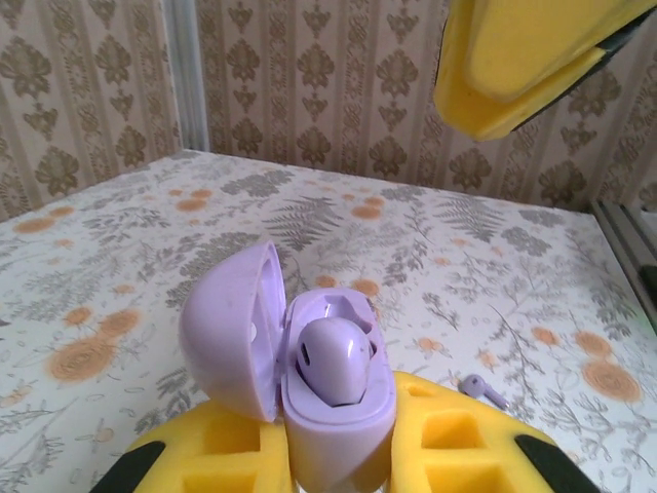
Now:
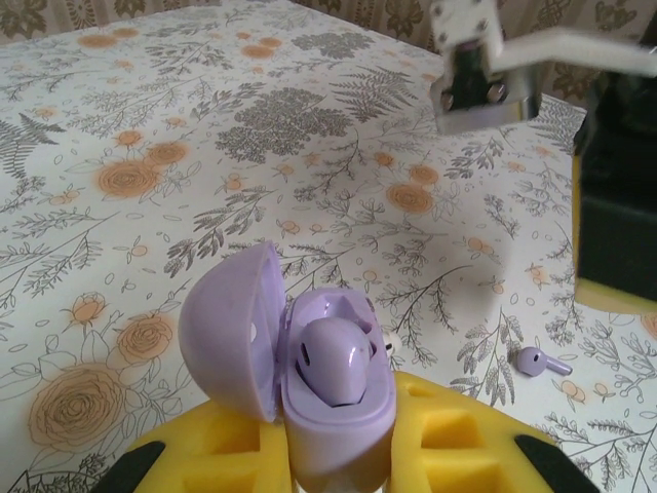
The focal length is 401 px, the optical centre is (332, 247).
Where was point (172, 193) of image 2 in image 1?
[130, 364]
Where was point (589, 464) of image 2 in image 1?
out of view
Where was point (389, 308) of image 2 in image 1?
hidden
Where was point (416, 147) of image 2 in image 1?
[352, 264]
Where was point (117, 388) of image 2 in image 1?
out of view
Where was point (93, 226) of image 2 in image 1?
[51, 420]
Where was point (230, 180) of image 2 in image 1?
hidden
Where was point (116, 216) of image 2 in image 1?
[74, 403]
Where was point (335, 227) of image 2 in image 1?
hidden
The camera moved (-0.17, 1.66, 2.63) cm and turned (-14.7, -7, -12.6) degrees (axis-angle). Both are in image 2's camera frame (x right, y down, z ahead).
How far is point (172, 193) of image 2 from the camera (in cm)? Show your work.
Same point in image 1: (130, 364)
Lens distortion: small
With the camera's turn undone = (130, 364) rotated by (14.7, 7, 12.6) degrees = (184, 218)
Disparity in y = 218 - 193 = 25 px
Pixels from centre = 218 - 247 = -29 px
Depth = (focal length × move down - pixels from centre × move ahead) / disparity = (401 × 1.66 - (-29) × 2.63) / 25 = (665.66 - (-76.27)) / 25 = 741.93 / 25 = 29.7 cm
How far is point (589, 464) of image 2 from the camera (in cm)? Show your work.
Same point in image 1: out of view, so can't triangulate
Depth by eye ≈ 19.8 cm
